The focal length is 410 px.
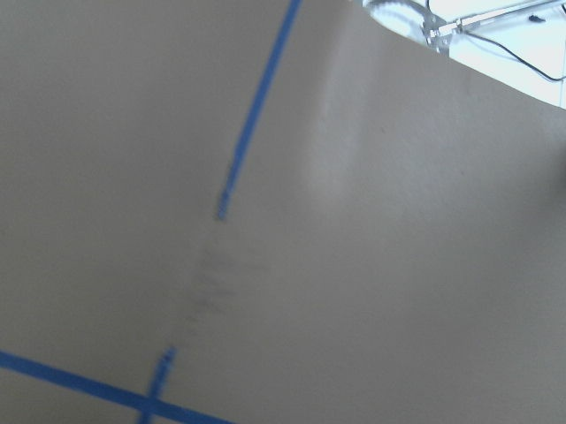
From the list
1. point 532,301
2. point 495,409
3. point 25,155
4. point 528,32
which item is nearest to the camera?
point 25,155

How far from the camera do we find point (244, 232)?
1.124 feet

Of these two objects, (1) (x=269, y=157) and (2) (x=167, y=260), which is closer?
(2) (x=167, y=260)

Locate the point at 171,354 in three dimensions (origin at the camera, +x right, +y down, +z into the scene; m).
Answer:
(-0.084, 0.105, 0.307)

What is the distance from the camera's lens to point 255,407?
31.1 centimetres

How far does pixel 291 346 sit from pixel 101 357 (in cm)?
14.1

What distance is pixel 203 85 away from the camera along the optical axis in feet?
1.21

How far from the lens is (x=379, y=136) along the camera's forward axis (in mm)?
397

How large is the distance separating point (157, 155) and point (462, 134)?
0.982ft

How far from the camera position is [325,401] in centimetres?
32.4

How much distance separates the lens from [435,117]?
41.8 cm

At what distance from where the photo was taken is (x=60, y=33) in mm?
350

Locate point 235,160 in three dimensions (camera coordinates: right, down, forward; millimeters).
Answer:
(-41, -47, 357)

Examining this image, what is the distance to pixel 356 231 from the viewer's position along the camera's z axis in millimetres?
366

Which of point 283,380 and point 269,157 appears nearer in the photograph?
point 283,380

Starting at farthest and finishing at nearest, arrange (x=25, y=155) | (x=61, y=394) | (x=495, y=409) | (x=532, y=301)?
(x=532, y=301) > (x=495, y=409) > (x=25, y=155) > (x=61, y=394)

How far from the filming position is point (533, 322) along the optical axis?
1.257 feet

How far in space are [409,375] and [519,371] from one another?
0.11 m

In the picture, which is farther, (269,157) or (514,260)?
(514,260)

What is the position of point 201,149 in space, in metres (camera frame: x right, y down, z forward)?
(-0.070, -0.056, 0.353)

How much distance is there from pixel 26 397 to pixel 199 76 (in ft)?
0.93

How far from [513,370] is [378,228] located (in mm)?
174

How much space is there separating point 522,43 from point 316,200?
1.588 ft
